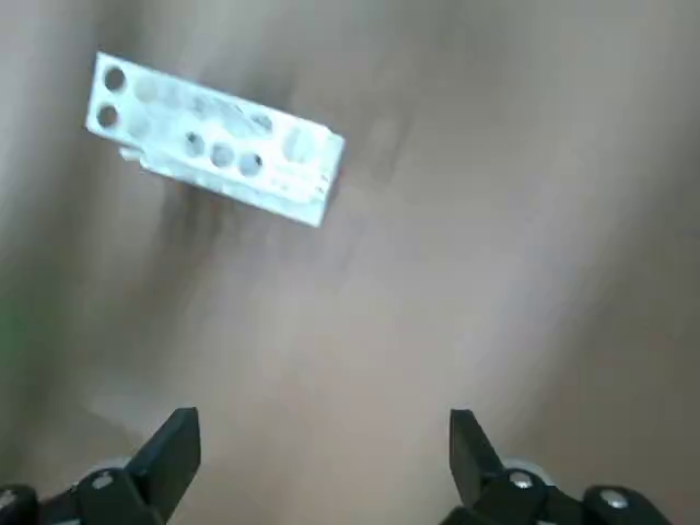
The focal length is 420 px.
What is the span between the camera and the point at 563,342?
1.515 ft

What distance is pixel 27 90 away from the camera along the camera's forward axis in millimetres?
495

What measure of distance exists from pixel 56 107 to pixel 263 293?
32.7cm

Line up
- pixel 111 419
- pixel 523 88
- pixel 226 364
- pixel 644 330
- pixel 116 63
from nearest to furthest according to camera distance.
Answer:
1. pixel 116 63
2. pixel 523 88
3. pixel 644 330
4. pixel 226 364
5. pixel 111 419

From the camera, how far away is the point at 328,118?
453 millimetres

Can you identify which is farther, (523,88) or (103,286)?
(103,286)

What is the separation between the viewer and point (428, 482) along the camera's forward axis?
1.699ft

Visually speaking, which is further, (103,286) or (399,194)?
(103,286)

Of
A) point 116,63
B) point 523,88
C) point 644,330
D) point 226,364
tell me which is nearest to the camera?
point 116,63

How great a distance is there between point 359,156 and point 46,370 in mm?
504

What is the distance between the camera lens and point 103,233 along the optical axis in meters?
0.515

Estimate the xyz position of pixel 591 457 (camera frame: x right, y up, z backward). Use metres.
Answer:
(0.275, -0.222, -0.482)

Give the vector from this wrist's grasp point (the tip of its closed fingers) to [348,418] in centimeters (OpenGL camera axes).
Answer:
(0.5, -13.4, -36.1)

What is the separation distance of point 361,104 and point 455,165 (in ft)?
0.387

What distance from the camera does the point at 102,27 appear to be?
0.468m

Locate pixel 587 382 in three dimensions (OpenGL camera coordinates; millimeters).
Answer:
(262, -131, -467)

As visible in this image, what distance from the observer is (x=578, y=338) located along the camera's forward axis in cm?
45.9

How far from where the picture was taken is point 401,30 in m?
0.426

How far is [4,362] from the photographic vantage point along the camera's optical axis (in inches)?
22.56

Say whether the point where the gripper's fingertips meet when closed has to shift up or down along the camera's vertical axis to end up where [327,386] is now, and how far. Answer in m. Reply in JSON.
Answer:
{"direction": "down", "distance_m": 0.093}

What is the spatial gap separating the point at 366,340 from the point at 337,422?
0.376 feet

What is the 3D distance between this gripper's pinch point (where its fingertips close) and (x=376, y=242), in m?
0.326

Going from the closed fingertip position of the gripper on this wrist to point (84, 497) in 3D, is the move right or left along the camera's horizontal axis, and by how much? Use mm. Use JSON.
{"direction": "left", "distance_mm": 49}

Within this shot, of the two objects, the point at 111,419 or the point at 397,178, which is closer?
the point at 397,178

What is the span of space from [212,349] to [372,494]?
272 mm

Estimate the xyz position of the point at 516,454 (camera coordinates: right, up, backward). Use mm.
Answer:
(194, -224, -495)

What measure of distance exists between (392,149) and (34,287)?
488mm
